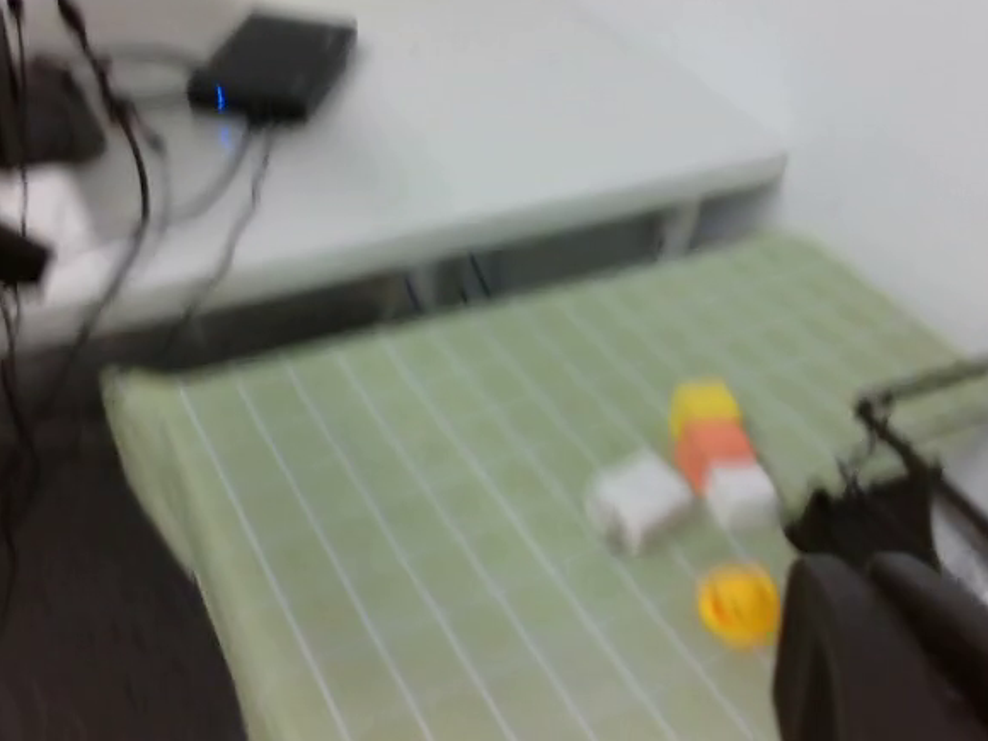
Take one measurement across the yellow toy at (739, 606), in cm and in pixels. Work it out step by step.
Physical size ≈ 4.7 cm
Edge pixels: (739, 566), (739, 648)
Apparent size = 648 - 566 = 82 px
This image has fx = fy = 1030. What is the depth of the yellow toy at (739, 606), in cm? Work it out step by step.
Distance = focal length × physical size / apparent size = 1030 × 4.7 / 82 = 59.0 cm
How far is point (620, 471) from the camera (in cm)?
65.5
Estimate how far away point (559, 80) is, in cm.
106.8
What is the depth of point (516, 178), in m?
0.930
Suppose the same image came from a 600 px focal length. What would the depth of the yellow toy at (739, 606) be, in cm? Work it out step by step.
Distance = focal length × physical size / apparent size = 600 × 4.7 / 82 = 34.4 cm
